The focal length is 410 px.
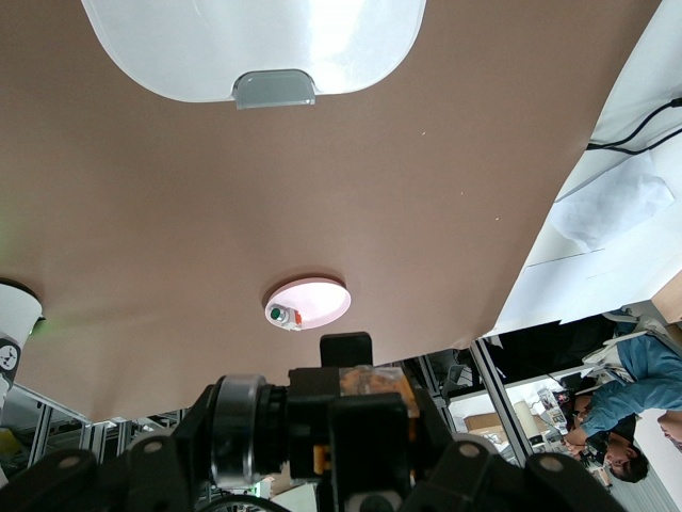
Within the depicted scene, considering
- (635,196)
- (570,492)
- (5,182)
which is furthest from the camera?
(635,196)

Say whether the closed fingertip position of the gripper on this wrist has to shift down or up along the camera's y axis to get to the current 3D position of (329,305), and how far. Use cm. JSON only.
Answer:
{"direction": "down", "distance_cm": 3.4}

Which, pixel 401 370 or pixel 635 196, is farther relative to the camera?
pixel 635 196

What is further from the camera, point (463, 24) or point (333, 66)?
point (463, 24)

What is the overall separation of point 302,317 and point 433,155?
451 millimetres

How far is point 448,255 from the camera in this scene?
85.7cm

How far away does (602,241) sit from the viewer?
931mm

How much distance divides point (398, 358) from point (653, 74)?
0.918 meters

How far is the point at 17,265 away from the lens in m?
0.628

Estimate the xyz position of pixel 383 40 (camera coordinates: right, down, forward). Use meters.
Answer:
(0.030, -0.170, 0.316)

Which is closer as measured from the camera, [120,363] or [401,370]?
[401,370]

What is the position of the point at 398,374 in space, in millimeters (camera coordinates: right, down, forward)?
(19, 41, 149)

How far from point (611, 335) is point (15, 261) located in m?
2.328

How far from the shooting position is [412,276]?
35.37 inches

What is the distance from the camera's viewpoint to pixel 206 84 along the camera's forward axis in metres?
0.314

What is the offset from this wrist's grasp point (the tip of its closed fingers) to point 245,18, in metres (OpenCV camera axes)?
(-0.058, -0.229, 0.119)

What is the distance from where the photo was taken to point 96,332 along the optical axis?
2.672ft

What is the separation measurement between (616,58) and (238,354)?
0.932 m

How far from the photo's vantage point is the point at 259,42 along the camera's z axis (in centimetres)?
29.7

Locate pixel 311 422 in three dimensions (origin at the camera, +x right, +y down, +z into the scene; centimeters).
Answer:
(-1.0, 4.8, 12.2)

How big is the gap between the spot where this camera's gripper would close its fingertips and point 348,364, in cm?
9.0

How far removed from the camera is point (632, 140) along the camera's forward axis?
27.81 inches

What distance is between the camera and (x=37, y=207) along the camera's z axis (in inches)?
21.80

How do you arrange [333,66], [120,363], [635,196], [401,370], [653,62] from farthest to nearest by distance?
1. [120,363]
2. [635,196]
3. [653,62]
4. [333,66]
5. [401,370]

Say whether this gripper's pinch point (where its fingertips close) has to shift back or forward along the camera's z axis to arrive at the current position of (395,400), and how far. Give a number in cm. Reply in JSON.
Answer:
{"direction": "back", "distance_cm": 4.3}

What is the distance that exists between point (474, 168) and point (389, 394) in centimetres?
61.0

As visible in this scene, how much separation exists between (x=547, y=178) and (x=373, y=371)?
2.302ft
